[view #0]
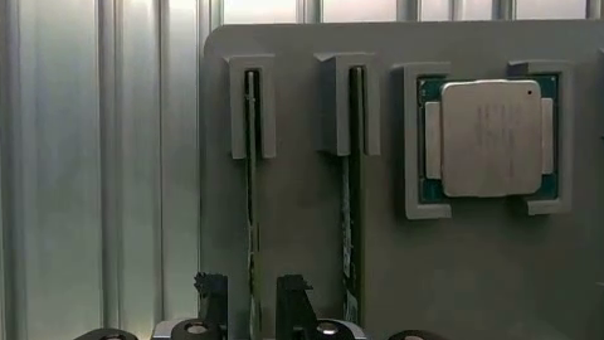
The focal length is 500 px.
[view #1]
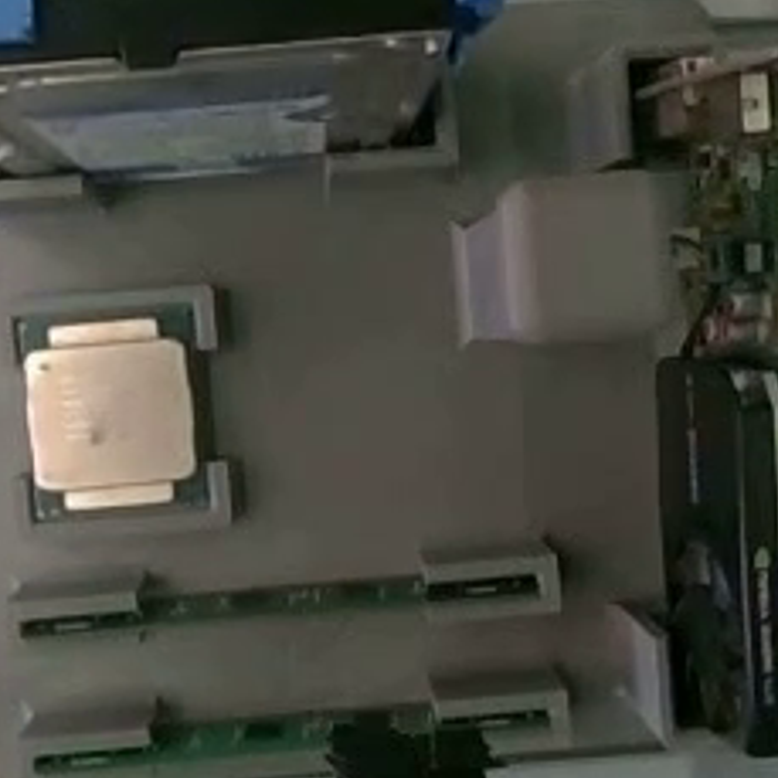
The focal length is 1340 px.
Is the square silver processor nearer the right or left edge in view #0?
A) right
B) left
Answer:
A) right
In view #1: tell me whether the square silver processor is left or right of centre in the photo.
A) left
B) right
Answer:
A) left
